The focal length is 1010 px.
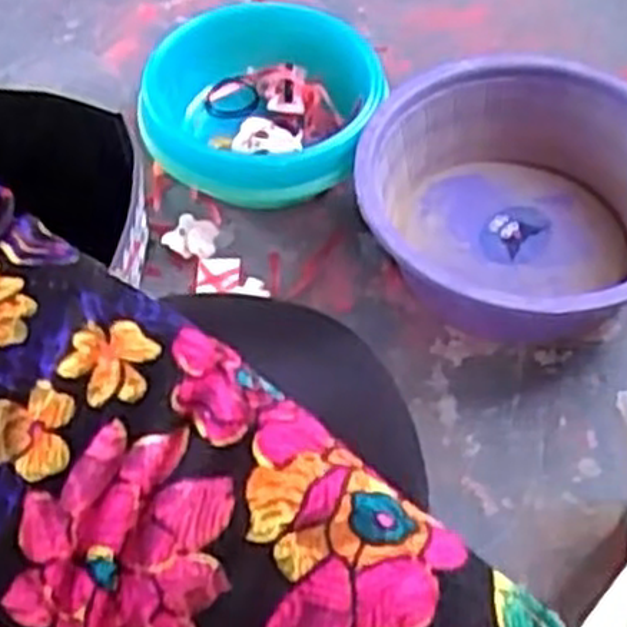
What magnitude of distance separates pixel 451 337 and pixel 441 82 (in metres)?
0.24

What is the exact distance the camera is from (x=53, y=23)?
123.4 centimetres

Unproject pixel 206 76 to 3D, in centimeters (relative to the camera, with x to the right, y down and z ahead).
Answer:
(-11.3, -25.0, 105.4)

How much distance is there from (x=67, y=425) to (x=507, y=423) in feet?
2.20

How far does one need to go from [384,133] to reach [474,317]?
184 mm

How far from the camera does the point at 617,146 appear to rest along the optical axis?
94.6cm

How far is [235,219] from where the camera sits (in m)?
1.02

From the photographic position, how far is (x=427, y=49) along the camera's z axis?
45.58 inches

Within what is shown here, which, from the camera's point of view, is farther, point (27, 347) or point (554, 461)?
point (554, 461)

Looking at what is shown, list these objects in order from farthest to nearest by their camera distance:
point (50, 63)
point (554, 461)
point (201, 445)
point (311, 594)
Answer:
point (50, 63) → point (554, 461) → point (201, 445) → point (311, 594)

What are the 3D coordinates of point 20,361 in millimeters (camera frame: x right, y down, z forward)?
(-74, 12, 252)

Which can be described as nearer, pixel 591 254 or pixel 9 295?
pixel 9 295

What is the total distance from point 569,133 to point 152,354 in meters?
0.80

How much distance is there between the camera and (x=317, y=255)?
3.372 ft

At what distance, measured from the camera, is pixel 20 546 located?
9.52 inches

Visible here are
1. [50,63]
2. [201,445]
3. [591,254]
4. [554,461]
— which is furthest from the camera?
[50,63]

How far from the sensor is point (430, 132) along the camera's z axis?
3.212ft

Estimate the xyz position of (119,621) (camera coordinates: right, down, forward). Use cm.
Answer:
(-4.4, 6.9, 23.0)

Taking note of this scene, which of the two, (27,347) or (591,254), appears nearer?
(27,347)

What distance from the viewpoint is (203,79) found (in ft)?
3.45

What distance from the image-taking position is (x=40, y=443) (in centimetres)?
24.4

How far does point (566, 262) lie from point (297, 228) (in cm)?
26.3

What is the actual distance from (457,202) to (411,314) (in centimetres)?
12.4
